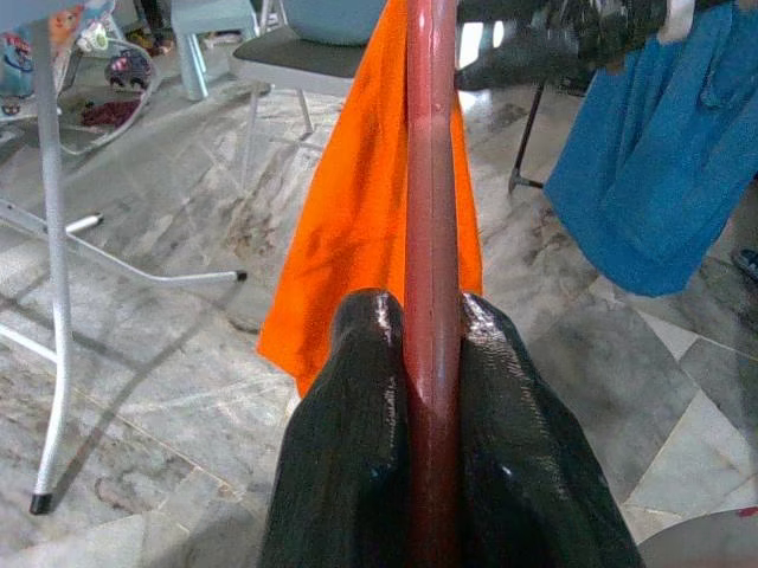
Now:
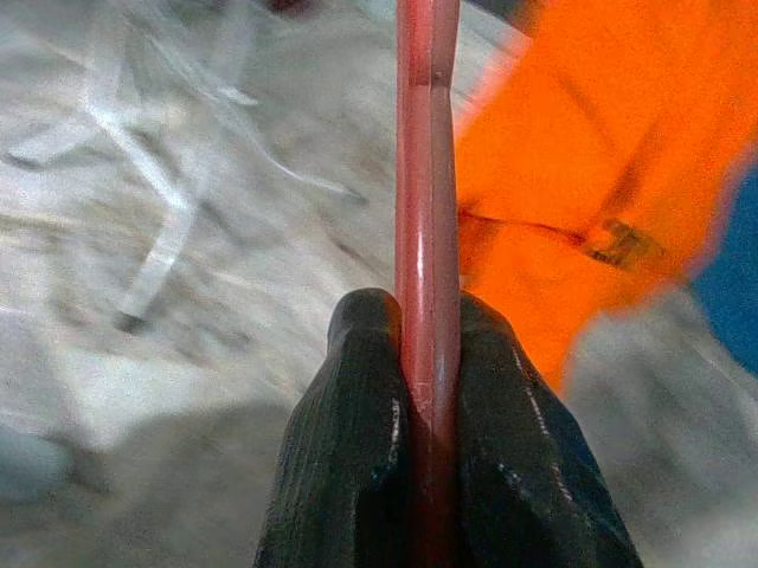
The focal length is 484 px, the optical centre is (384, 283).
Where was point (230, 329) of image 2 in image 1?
[158, 459]
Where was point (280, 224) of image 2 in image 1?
[173, 331]
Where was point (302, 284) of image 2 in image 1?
[217, 382]
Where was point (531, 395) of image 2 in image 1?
on the gripper
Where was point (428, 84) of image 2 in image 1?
moved
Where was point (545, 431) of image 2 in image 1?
on the gripper
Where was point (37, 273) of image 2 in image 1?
out of view
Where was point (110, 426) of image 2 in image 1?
out of view
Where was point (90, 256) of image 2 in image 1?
out of view
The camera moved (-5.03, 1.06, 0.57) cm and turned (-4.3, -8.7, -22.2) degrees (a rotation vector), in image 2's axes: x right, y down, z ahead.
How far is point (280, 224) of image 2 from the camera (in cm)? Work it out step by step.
In image 1: (173, 331)
Lens distortion: small
Corrected for the turn = (173, 331) rotated by (4.3, 8.7, 22.2) degrees = (258, 229)
Disparity in x = 258 - 280 = -22 px
Pixels from centre = 258 - 384 = -126 px
Depth = (focal length * move right - pixels from centre * move ahead) / disparity = (484 * (-5.03) - (-126) * 0.57) / (-22) = (-2434.52 - (-71.82)) / (-22) = -2362.7 / (-22) = 107.4 cm
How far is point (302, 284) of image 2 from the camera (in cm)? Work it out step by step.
In image 1: (217, 382)
Lens distortion: small
Corrected for the turn = (217, 382) rotated by (4.3, 8.7, 22.2) degrees = (278, 289)
Disparity in x = 278 - 302 = -24 px
Pixels from centre = 278 - 384 = -106 px
Depth = (focal length * move right - pixels from centre * move ahead) / disparity = (484 * (-5.03) - (-106) * 0.57) / (-24) = (-2434.52 - (-60.42)) / (-24) = -2374.1 / (-24) = 98.9 cm
